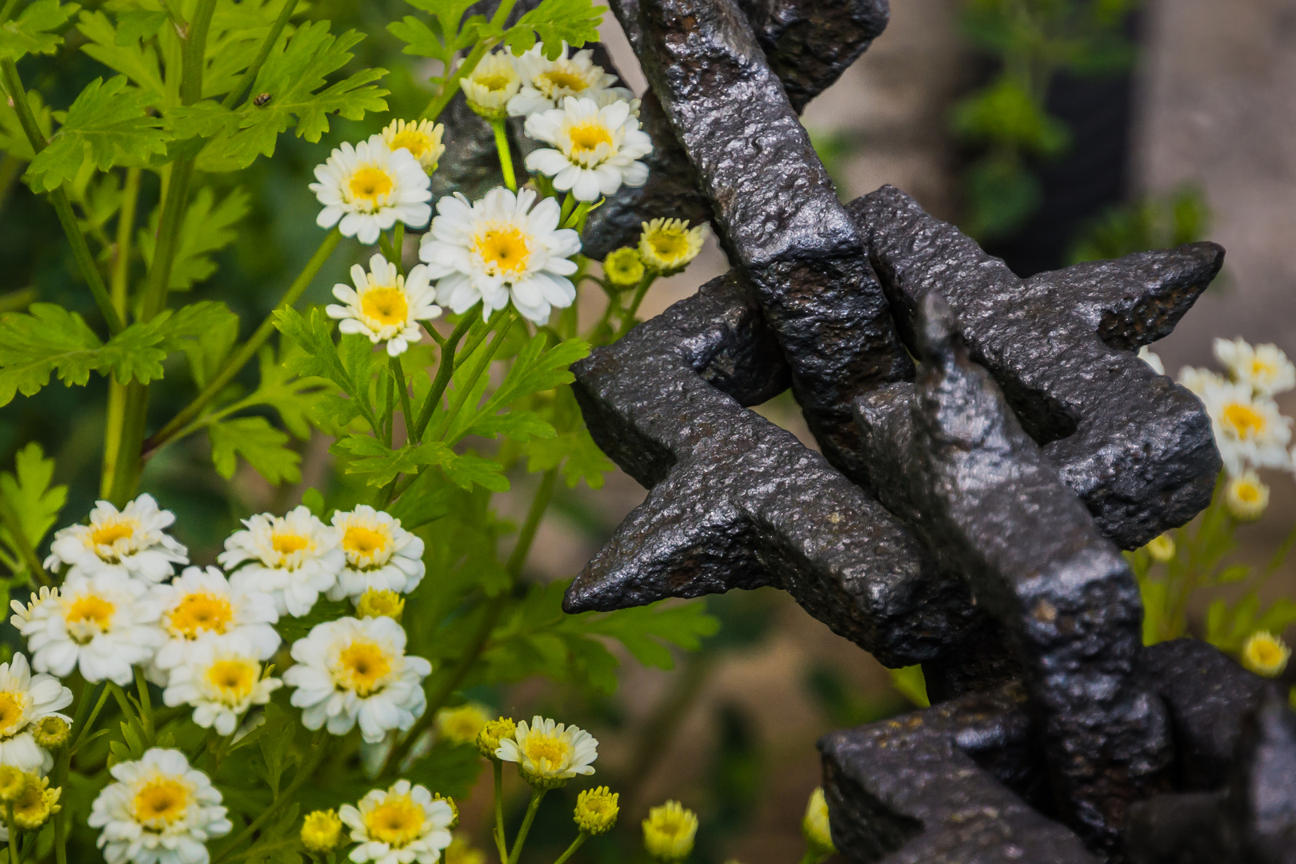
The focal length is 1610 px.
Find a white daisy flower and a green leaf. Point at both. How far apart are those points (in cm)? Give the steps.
White daisy flower: at (501, 254), depth ≈ 19.8 cm
Green leaf: at (298, 96), depth ≈ 21.8 cm
Difference in the image plane ≈ 3.8 cm
Depth difference = 21.8 - 19.8 = 2.0 cm
Distance = √(difference in the image plane² + depth difference²) = √(3.8² + 2.0²) = 4.3 cm
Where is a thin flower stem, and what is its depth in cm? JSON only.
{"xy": [244, 350], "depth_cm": 24.5}
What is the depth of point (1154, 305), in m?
0.221
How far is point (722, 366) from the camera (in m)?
0.234
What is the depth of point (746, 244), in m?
0.222
